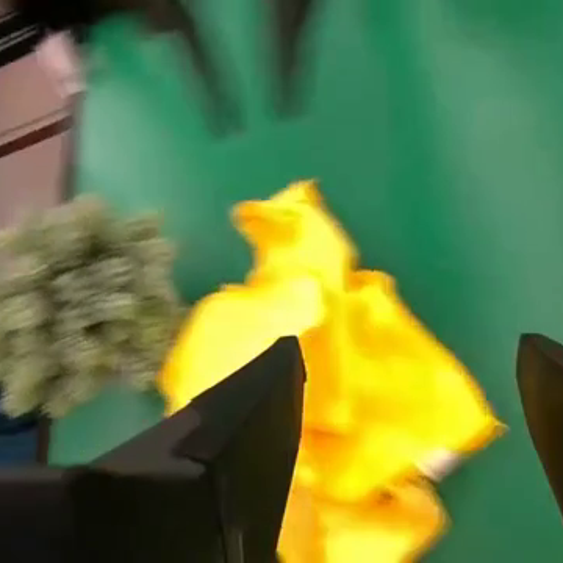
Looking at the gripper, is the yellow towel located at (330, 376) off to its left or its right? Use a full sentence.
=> To bring the tool in line with the yellow towel located at (330, 376), nudge it left.
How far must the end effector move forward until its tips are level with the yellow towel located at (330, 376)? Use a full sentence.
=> In the gripper's forward direction, the gap from the tips to the yellow towel located at (330, 376) measures 0.184 metres.
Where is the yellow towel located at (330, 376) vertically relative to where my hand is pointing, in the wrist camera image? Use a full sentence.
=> To line the gripper up with the yellow towel located at (330, 376) in its own frame, it must move 0.114 metres down.
